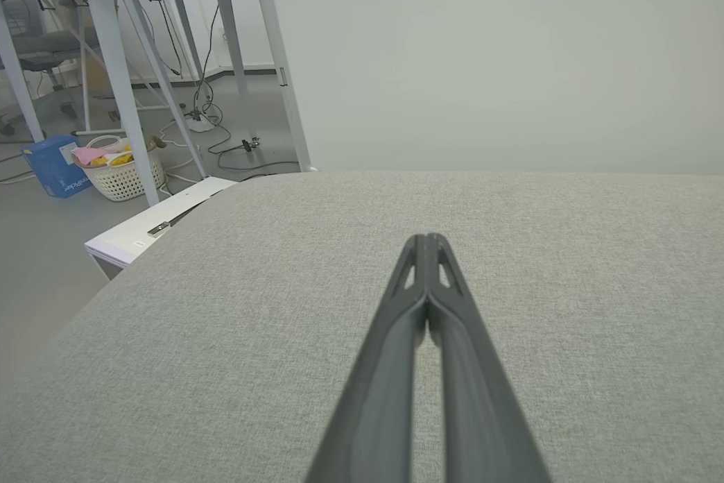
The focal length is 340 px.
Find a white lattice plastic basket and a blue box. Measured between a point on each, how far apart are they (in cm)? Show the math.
White lattice plastic basket: pixel (116, 180), depth ≈ 117.5 cm
Blue box: pixel (63, 178), depth ≈ 126.5 cm
Gap in the image plane ≈ 31.1 cm
Depth gap = 126.5 - 117.5 = 9.0 cm
Total distance = sqrt(gap in the image plane^2 + depth gap^2) = sqrt(31.1^2 + 9.0^2) = 32.4 cm
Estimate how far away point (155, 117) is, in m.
2.058
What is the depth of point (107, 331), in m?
0.272
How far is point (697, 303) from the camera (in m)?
0.252
